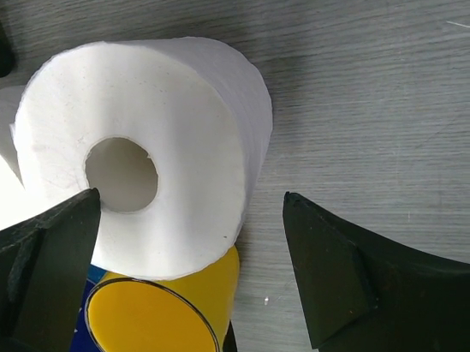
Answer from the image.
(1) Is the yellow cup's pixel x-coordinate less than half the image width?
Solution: yes
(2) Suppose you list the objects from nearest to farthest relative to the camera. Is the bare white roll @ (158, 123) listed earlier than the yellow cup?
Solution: yes
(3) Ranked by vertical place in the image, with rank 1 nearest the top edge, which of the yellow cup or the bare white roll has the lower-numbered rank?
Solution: the bare white roll
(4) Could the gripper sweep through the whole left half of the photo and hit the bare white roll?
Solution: yes
